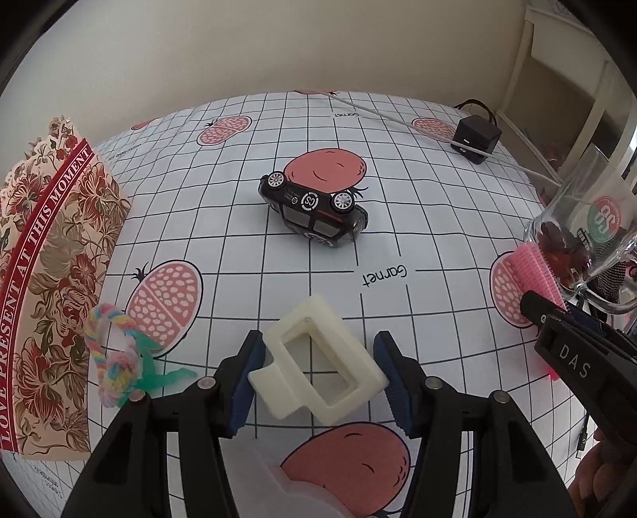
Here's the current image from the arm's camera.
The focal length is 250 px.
Input: What's the camera depth reading for the black adapter at pixel (x=476, y=138)? Round it.
Output: 0.19 m.
Input: Taking 0.2 m as the threshold, is the black toy car at pixel (x=315, y=211) beyond it from the camera? Answer yes or no.
Output: No.
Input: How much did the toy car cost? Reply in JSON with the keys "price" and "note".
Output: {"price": null, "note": "The price can't be told from the photo."}
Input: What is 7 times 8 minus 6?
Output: 7 times 8 minus 6 is 50.
Input: Can you tell if the spot at (x=341, y=364) is more than 0.2 m away from the camera? Answer yes or no.
Output: No.
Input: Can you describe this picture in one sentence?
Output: A black two-fingered gripper is at a white, off-white plastic piece on a table with a grid and fruit pattern, with a toy car, a colorful rope item, a floral bag, a black adapter and a clear glass container around it.
Input: What's the depth to the grid-patterned cloth at pixel (x=239, y=247)? Round it.
Output: 0.15 m.
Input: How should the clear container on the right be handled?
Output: Gently, with a steady grip, in case it's breakable.
